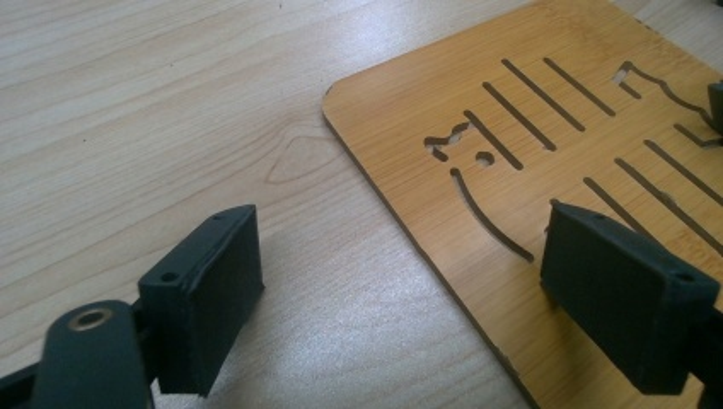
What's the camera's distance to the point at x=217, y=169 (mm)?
120 mm

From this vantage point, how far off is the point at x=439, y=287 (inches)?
4.0 in

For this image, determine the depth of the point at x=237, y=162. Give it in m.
0.121 m

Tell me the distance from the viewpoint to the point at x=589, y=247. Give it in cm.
7.4 cm

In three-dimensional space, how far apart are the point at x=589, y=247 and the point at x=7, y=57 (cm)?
20.7 cm

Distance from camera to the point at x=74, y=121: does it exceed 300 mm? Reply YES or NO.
NO

